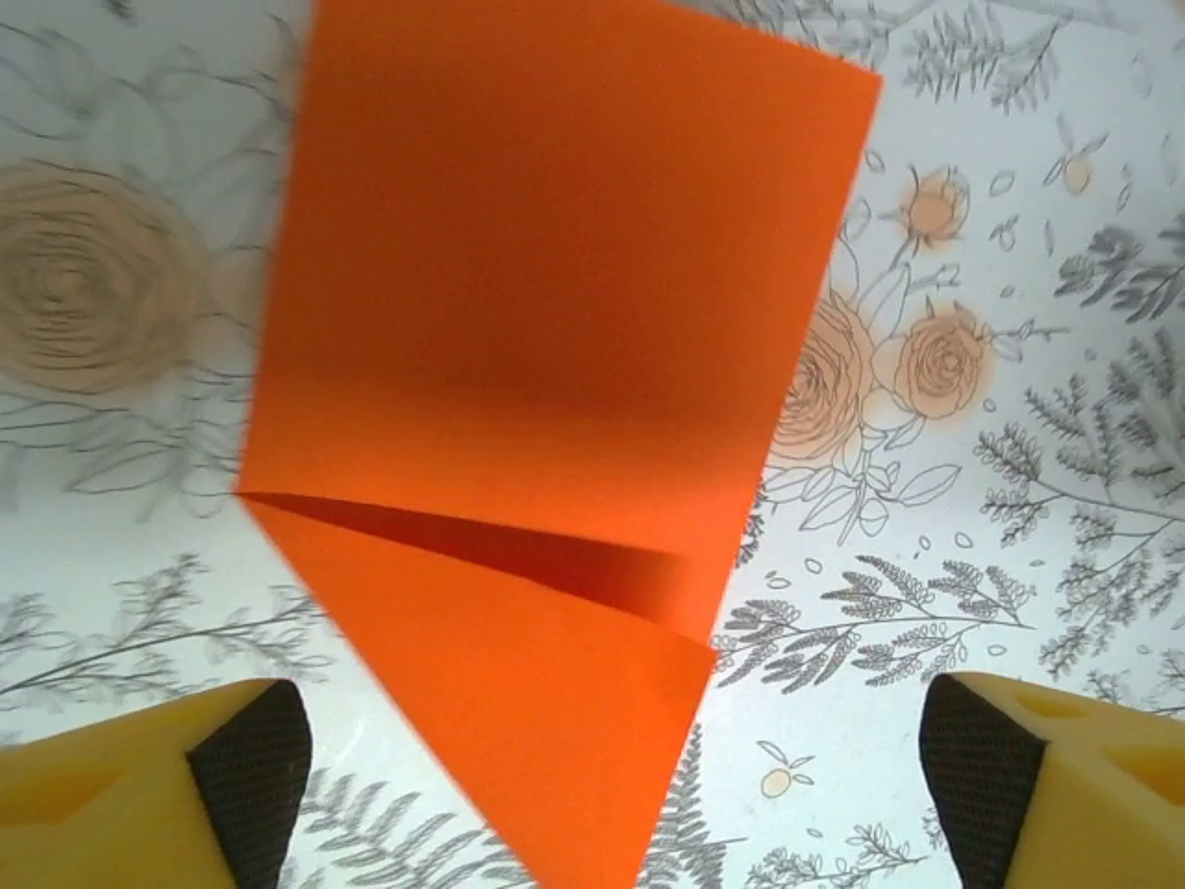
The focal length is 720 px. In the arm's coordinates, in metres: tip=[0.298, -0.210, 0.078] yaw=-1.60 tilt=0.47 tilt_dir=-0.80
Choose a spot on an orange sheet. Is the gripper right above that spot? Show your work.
Orange sheet: pixel (565, 208)
Where the gripper would land: (525, 595)
Offset right in the picture ~ 0.009 m
Offset up in the picture ~ 0.073 m
Picture right, in the arm's axes = (cos(yaw), sin(yaw)) = (cos(-1.60), sin(-1.60)) = (-0.029, -1.000)
Picture up, in the arm's axes = (-sin(yaw), cos(yaw)) = (1.000, -0.029)
Move = offset right * picture right + offset up * picture up = 0.009 * (-0.029, -1.000) + 0.073 * (1.000, -0.029) = (0.073, -0.011) m
New position = tip + move = (0.298, -0.210) + (0.073, -0.011) = (0.371, -0.221) m
Distance to move = sqrt(0.073**2 + (-0.011)**2) = 0.074 m
Lined up (within 0.02 m)? 0.074 >= 0.02, so no
